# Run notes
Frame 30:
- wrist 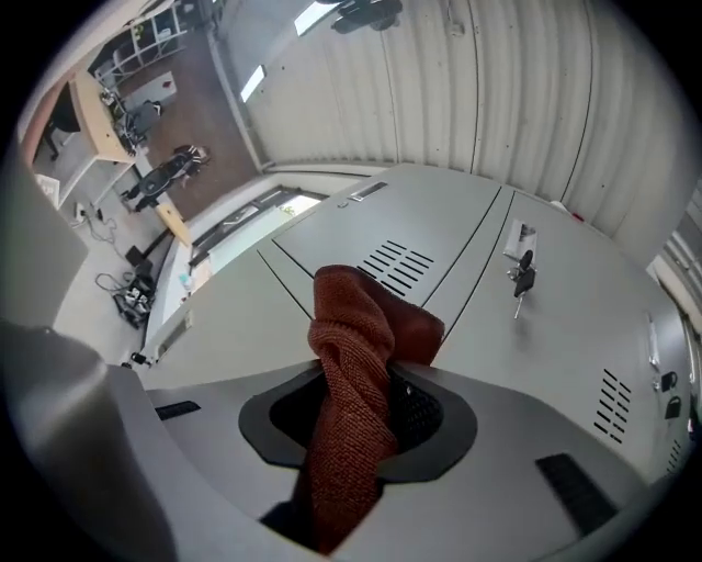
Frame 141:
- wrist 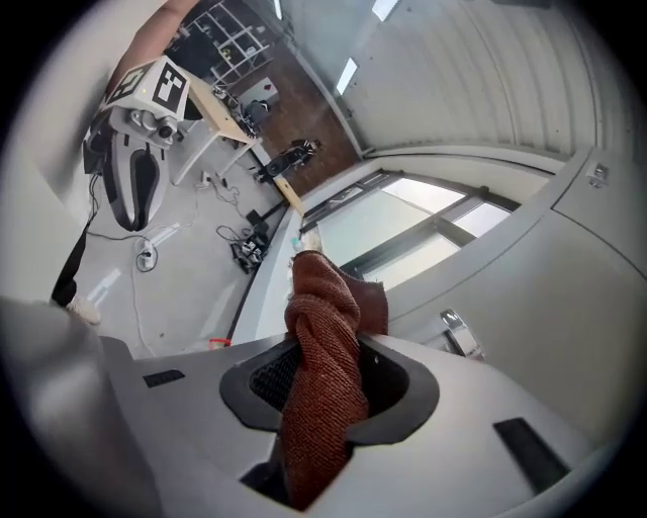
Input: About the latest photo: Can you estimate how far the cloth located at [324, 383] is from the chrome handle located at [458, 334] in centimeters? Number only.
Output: 8.8
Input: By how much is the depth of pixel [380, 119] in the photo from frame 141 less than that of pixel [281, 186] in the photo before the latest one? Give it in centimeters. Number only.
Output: 83.8
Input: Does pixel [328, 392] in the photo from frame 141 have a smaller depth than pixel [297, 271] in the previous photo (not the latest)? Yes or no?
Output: Yes
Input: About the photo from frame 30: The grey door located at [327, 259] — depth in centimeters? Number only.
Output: 19.0
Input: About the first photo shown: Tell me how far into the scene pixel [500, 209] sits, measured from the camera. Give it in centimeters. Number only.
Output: 19.7
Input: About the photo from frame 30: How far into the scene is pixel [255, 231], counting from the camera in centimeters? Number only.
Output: 205.6
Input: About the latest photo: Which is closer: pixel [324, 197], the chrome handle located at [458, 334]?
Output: chrome handle located at [458, 334]
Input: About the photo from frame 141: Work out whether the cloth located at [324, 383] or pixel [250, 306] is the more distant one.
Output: pixel [250, 306]
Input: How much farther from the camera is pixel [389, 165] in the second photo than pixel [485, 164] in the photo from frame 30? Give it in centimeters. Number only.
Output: 198.5
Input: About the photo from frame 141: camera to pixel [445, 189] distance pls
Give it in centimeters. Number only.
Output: 147.6
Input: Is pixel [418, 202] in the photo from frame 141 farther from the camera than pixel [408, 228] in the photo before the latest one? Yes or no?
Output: Yes
